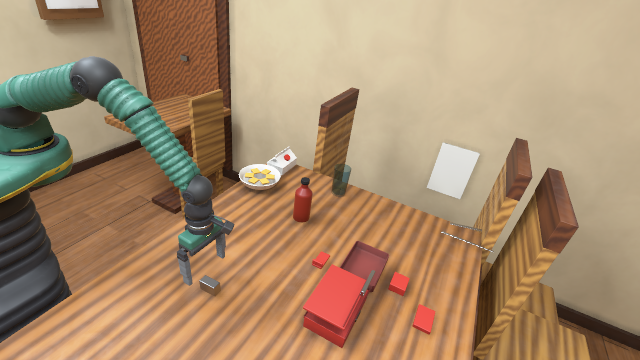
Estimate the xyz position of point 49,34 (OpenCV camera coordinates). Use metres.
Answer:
(-2.014, -1.083, 2.433)

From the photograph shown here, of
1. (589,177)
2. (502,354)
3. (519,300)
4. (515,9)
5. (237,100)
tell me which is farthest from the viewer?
(237,100)

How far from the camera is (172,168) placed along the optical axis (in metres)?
0.728

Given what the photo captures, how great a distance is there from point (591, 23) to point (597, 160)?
70.9 cm

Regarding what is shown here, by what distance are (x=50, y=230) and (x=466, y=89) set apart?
9.639 feet

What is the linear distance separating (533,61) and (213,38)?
2.138 metres

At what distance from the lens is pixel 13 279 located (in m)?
0.910

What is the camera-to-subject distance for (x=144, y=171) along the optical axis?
3.070 meters

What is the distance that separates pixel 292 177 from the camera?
60.18 inches

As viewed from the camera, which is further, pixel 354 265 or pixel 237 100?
pixel 237 100

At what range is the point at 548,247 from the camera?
0.923 m

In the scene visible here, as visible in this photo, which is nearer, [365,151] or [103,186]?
[365,151]

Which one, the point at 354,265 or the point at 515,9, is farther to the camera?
the point at 515,9

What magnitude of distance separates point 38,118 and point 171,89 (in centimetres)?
228.9

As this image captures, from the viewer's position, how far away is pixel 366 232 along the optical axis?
4.141 feet

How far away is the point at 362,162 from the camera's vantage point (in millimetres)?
2444

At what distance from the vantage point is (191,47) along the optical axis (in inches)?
103.76

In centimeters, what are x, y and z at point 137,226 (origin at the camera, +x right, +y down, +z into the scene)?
(-137.3, 35.0, 245.8)

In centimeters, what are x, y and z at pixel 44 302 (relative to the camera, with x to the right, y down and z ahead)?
(-79.2, 35.2, 94.0)

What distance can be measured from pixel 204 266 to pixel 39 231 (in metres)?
0.484

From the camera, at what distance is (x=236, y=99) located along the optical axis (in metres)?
2.730

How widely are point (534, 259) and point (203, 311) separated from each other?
37.94 inches

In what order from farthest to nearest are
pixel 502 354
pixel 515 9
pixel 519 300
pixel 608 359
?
pixel 608 359 > pixel 515 9 > pixel 502 354 > pixel 519 300
